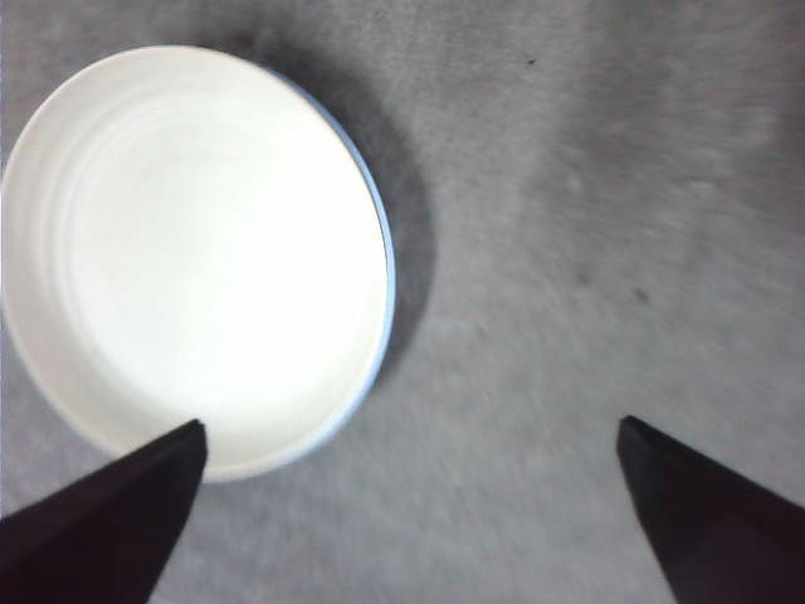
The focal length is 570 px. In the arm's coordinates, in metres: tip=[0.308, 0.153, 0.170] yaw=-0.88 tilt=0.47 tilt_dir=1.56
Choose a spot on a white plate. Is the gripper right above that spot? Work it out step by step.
White plate: at (199, 261)
Going straight down, the gripper lands at: (526, 346)
Error right in the picture ≈ -0.165 m
Error up in the picture ≈ 0.036 m
Picture right, in the arm's axes = (cos(yaw), sin(yaw)) = (cos(-0.88), sin(-0.88)) = (0.637, -0.771)
Picture up, in the arm's axes = (-sin(yaw), cos(yaw)) = (0.771, 0.637)
Move = error right × picture right + error up × picture up = -0.165 × (0.637, -0.771) + 0.036 × (0.771, 0.637) = (-0.077, 0.150) m
Target = tip + move = (0.308, 0.153) + (-0.077, 0.150) = (0.231, 0.303) m
Length of the move = √((-0.077)² + 0.150²) = 0.169 m
Lined up (within 0.02 m)? 0.169 ≥ 0.02, so no
